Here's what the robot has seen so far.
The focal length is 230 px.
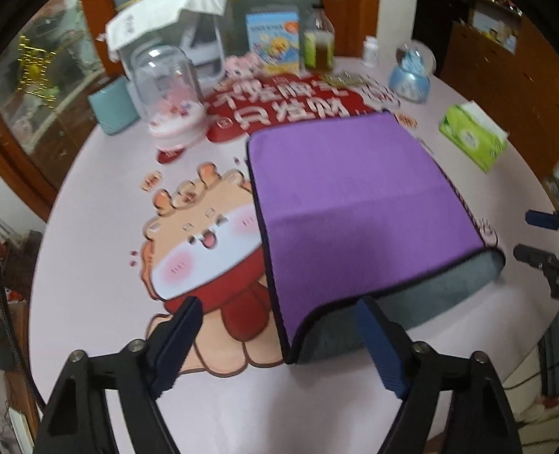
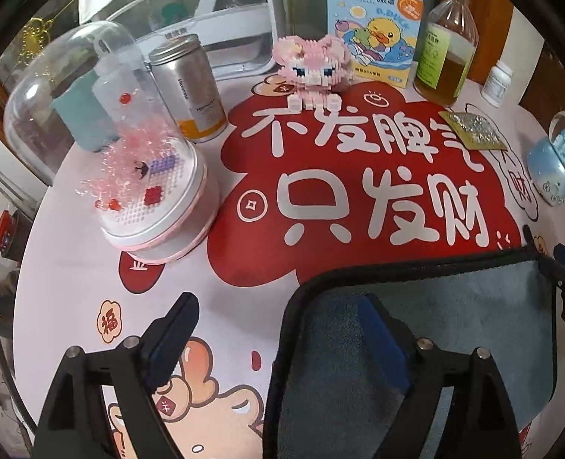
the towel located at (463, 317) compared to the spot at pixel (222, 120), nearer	towel located at (463, 317)
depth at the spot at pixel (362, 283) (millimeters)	143
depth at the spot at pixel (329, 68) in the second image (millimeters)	189
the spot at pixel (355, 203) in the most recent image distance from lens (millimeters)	180
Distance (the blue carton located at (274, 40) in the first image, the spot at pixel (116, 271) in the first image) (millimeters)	580
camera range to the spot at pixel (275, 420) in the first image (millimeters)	151
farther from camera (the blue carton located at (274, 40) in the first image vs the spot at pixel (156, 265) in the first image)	blue carton located at (274, 40) in the first image
